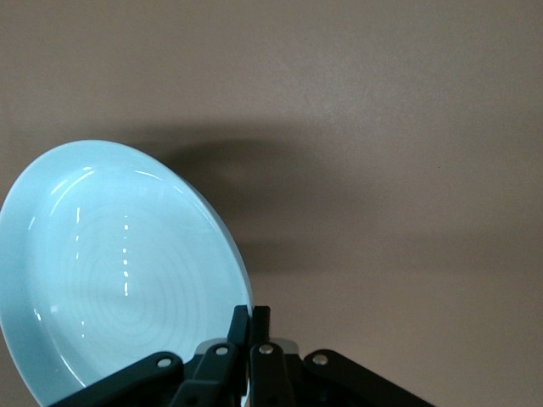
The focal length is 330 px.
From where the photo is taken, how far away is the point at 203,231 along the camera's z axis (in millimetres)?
147

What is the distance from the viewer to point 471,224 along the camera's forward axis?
0.251 metres

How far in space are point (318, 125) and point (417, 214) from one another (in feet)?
0.335

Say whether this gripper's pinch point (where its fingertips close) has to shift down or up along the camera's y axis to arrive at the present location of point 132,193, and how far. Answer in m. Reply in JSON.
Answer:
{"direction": "up", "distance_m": 0.065}

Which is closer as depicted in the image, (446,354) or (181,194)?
(181,194)

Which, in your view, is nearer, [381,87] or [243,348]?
[243,348]

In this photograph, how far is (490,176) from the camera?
242mm

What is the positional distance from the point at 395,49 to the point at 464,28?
47 millimetres

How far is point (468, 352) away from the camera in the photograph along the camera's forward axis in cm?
27.8

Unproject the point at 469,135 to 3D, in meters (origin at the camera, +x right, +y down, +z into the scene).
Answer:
(0.142, -0.050, 0.235)

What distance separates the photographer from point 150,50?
0.741ft

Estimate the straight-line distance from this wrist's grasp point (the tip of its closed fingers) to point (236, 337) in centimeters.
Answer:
3.5

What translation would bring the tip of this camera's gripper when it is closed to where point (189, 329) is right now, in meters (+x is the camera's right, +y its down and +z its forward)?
(-0.031, 0.002, -0.003)

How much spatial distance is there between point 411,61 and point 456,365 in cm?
25.2

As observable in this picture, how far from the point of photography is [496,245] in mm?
255

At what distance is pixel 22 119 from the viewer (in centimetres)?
23.8

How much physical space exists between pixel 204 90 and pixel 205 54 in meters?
0.024

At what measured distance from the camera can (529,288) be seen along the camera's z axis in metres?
0.263

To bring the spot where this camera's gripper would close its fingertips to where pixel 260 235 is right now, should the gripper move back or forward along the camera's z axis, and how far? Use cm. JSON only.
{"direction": "forward", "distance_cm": 9.2}

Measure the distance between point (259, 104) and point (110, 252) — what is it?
138 mm

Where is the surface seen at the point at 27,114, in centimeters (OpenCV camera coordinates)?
(-18.0, -6.6, 23.8)

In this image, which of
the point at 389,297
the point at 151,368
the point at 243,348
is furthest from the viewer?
the point at 389,297

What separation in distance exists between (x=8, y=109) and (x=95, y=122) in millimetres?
63

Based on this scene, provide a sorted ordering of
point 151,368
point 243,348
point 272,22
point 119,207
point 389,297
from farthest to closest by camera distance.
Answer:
point 389,297 → point 272,22 → point 119,207 → point 243,348 → point 151,368

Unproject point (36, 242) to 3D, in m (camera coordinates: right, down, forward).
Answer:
(-0.124, 0.019, 0.169)

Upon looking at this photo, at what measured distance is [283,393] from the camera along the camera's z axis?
0.088 meters

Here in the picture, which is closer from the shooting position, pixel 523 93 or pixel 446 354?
pixel 523 93
